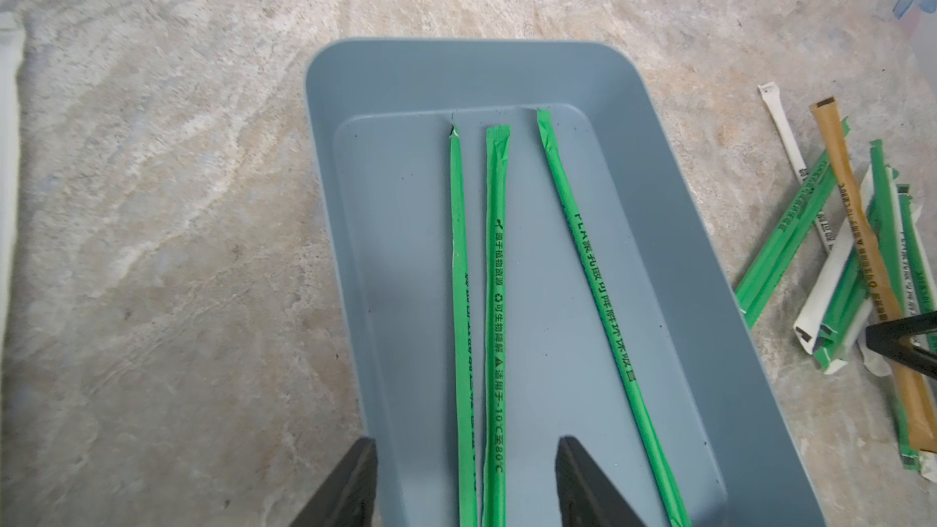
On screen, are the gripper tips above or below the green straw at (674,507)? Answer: above
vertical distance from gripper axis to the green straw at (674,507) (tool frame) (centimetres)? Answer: 9.4 cm down
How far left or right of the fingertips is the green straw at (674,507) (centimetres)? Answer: 10.0 cm to the right
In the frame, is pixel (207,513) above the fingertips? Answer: no
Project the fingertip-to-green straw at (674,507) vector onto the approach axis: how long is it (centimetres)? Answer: 3.7 cm
